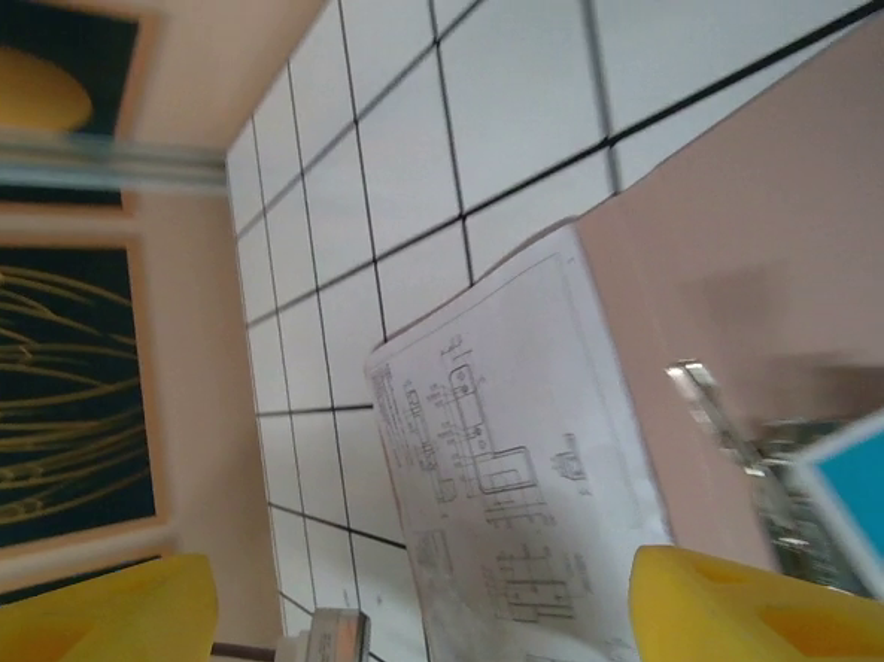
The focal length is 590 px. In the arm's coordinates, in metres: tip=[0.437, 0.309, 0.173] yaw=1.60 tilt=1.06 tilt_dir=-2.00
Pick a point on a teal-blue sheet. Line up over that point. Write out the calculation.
Teal-blue sheet: at (847, 485)
Spot straight below the gripper: (836, 458)
Offset right in the picture ≈ 0.002 m
Offset up in the picture ≈ -0.008 m
Picture right, in the arm's axes = (cos(yaw), sin(yaw)) = (cos(1.60), sin(1.60)) = (-0.029, 1.000)
Picture up, in the arm's axes = (-sin(yaw), cos(yaw)) = (-1.000, -0.029)
Move = offset right × picture right + offset up × picture up = 0.002 × (-0.029, 1.000) + (-0.008) × (-1.000, -0.029) = (0.008, 0.002) m
New position = tip + move = (0.437, 0.309) + (0.008, 0.002) = (0.445, 0.311) m
Distance to move = √(0.008² + 0.002²) = 0.008 m
Lined up before moving (within 0.02 m)? 0.008 < 0.02, so yes
